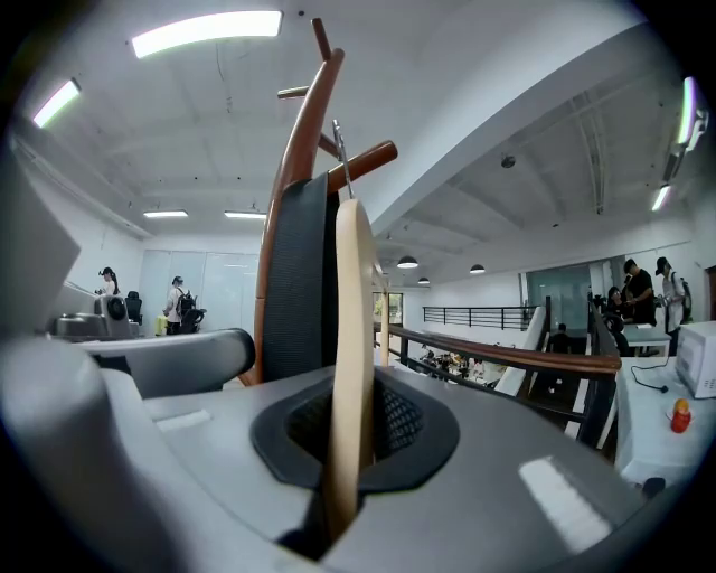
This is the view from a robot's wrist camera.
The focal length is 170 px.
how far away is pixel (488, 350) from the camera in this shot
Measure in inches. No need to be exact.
27 inches
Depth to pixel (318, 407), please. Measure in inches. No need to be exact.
3 inches
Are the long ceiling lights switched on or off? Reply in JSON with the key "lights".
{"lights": "on"}
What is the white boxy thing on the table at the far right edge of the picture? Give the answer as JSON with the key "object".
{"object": "microwave oven"}
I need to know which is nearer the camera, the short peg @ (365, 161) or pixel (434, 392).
pixel (434, 392)
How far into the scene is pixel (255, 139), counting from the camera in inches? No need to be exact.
76 inches
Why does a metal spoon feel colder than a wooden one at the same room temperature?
Metal conducts heat away from your hand faster than wood does.
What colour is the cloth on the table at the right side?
White
